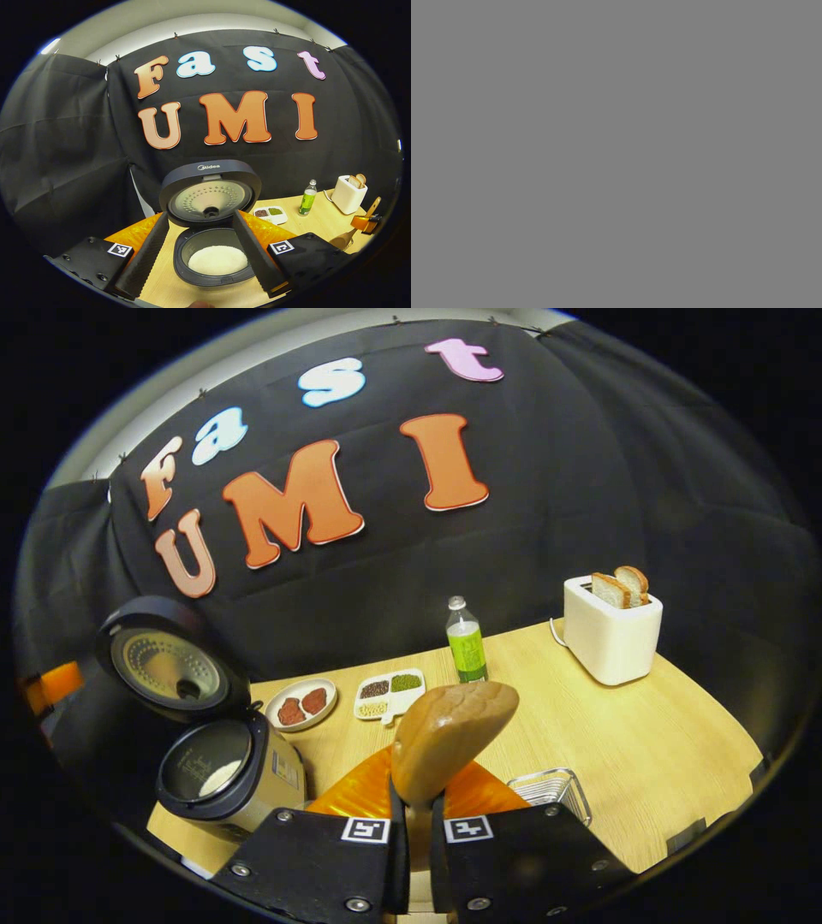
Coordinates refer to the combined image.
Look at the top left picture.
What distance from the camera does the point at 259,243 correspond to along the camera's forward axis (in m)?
0.072

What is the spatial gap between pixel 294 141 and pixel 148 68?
3.585 feet

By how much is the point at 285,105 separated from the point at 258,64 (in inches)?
12.56

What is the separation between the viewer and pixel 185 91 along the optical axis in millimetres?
738

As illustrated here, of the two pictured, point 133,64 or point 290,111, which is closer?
point 290,111

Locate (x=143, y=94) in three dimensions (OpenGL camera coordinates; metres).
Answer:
(-0.417, 0.474, -0.795)

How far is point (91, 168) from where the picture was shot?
0.596m

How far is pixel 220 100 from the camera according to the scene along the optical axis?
0.701 meters

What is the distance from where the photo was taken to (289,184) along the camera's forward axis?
726mm

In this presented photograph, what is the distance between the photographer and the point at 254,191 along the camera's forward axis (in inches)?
11.31

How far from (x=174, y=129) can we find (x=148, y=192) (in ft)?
2.151

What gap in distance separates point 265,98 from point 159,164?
0.835m

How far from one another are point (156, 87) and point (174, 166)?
62.2 centimetres

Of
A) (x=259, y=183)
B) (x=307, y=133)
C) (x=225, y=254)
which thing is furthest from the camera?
(x=307, y=133)

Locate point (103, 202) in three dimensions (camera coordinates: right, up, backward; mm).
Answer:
(-633, -347, -632)

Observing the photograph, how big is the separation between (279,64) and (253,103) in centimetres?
36.9

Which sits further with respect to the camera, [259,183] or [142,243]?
[259,183]

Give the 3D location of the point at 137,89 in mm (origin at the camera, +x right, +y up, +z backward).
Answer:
(-479, 536, -794)

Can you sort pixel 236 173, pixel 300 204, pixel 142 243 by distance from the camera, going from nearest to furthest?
1. pixel 142 243
2. pixel 236 173
3. pixel 300 204

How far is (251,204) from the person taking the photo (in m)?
0.330

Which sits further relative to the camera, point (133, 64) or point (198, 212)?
point (133, 64)

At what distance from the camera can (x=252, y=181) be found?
26.1cm

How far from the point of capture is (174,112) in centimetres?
78.5
